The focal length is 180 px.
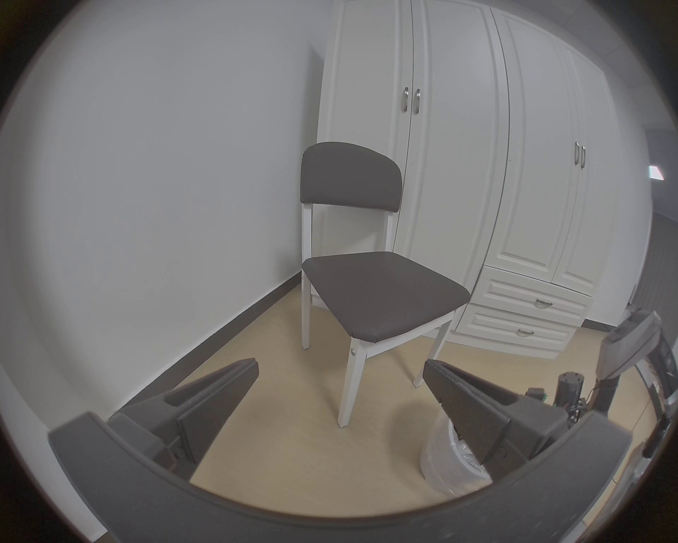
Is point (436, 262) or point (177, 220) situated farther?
point (436, 262)

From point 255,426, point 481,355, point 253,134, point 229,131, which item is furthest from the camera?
point 481,355

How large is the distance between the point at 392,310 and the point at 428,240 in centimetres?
50.3

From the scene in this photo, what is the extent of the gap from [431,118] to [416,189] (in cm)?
29.4

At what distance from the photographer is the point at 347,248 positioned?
0.849 metres

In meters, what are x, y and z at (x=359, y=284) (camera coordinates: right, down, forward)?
(0.048, 0.027, 0.427)

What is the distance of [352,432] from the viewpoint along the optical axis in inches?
17.93

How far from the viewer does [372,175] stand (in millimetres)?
569

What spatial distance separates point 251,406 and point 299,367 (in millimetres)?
239

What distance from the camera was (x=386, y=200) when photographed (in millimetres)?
627

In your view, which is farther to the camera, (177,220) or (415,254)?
(415,254)

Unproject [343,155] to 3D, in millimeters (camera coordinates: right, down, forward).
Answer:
(14, -359, 507)

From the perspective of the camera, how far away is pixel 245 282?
801 mm

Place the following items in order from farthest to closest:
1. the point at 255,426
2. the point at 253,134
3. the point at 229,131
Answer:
the point at 253,134 → the point at 229,131 → the point at 255,426

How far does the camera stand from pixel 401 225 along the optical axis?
0.728 m

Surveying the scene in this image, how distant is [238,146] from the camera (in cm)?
57.2

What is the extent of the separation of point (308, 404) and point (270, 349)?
31.0 centimetres

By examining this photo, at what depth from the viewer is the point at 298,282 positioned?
1274 millimetres

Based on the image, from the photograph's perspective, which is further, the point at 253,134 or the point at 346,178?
the point at 253,134

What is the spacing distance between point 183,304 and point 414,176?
3.212ft

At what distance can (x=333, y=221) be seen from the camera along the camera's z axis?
2.696ft

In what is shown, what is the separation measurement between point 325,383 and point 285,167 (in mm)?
1036

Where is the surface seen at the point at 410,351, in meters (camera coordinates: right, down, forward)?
(0.341, 0.375, 0.791)
